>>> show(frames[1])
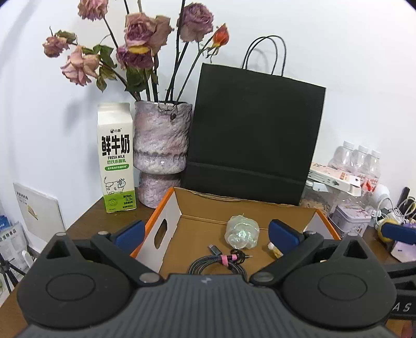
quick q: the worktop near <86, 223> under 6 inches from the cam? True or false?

False

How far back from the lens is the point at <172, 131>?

14.5 inches

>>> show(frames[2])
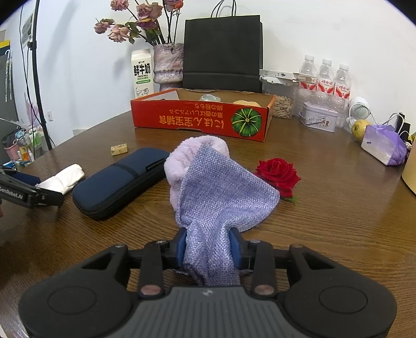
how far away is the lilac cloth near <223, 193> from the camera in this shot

6.3 inches

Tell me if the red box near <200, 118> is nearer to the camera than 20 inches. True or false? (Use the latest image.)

True

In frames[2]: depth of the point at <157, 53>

20.9 inches

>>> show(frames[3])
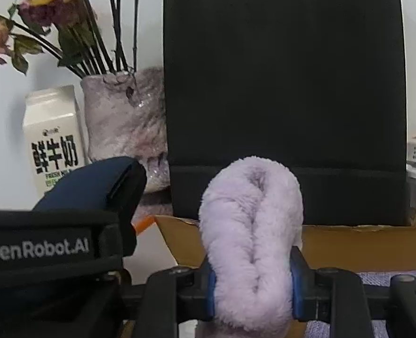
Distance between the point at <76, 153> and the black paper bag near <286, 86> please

10.3 inches

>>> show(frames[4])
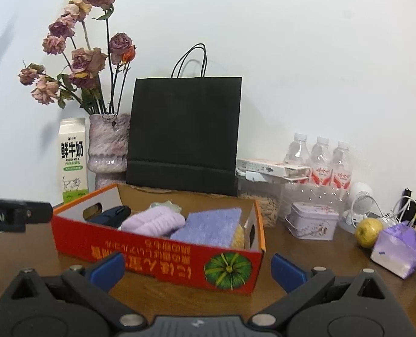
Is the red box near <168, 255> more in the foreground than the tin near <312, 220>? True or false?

True

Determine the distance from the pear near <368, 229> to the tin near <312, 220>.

5.4 inches

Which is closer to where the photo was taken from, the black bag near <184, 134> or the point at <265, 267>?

The point at <265, 267>

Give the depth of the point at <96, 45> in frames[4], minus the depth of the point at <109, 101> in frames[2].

-10.3 inches

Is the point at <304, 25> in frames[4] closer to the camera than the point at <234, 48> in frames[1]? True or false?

False

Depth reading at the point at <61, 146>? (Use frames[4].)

18.4 inches

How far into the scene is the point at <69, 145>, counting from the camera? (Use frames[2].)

15.5 inches

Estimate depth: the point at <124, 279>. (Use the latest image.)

10.5 inches

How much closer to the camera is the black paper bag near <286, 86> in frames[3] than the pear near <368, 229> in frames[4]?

2.3 inches

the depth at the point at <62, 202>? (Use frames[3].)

6.8 inches

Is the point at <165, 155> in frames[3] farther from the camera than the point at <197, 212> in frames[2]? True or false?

True

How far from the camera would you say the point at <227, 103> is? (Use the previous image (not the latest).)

13.9 inches

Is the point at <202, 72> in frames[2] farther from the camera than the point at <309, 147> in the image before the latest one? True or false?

True

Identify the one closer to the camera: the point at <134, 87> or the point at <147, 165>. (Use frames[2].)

The point at <147, 165>

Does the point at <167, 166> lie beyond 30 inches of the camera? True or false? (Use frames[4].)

False

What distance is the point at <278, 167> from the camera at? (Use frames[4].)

17.0 inches

